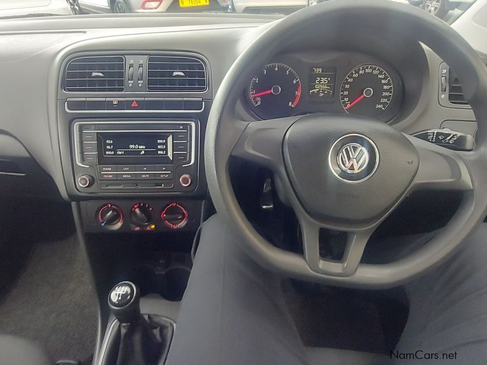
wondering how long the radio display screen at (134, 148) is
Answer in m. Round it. 0.13 metres.
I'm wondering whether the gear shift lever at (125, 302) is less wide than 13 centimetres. Yes.
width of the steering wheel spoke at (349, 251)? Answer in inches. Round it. 3 inches.
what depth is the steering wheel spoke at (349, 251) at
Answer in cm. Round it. 102 centimetres.
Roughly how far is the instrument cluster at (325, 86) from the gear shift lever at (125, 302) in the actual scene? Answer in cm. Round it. 50 centimetres.
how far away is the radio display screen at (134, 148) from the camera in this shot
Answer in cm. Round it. 124 centimetres.
